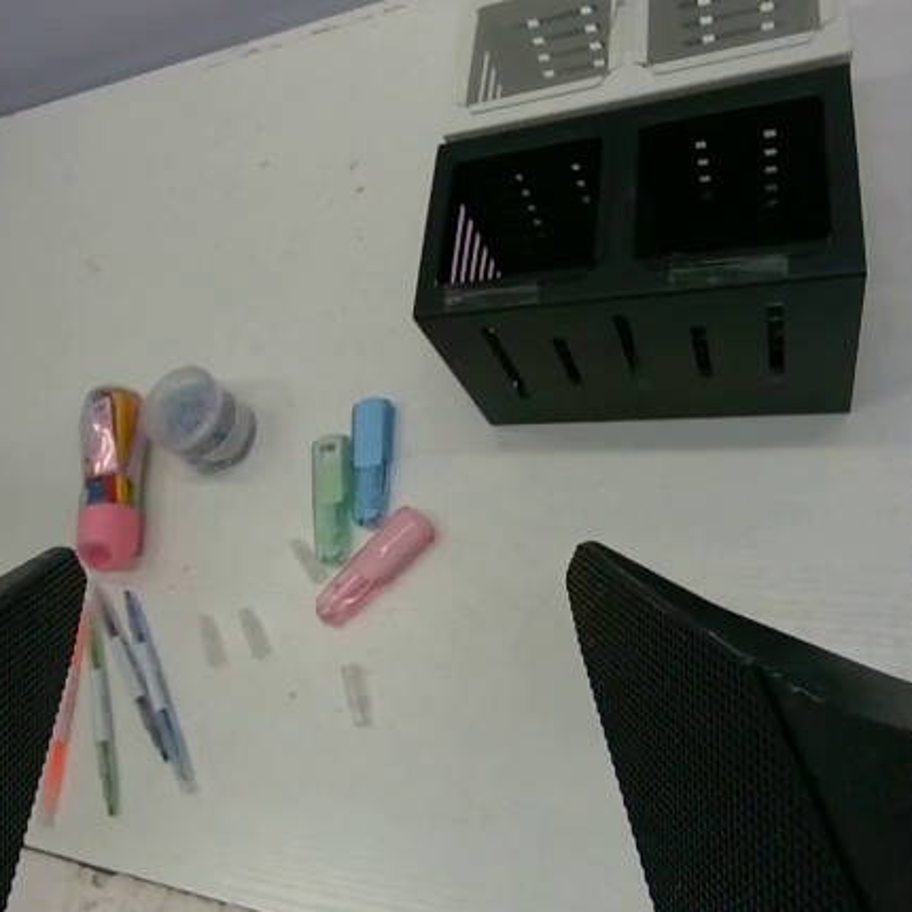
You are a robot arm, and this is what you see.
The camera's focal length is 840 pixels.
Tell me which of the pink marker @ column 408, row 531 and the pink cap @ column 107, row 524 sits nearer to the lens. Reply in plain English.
Of the two, the pink marker @ column 408, row 531 and the pink cap @ column 107, row 524, the one nearest the camera is the pink marker.
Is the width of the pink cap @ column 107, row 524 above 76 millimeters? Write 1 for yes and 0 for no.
0
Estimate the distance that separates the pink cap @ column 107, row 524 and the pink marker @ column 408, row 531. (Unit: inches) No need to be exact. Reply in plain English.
As the crow flies, the pink cap @ column 107, row 524 to the pink marker @ column 408, row 531 is 8 inches.
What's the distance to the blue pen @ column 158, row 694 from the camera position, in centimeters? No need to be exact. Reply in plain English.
The camera is separated from the blue pen @ column 158, row 694 by 53 centimeters.
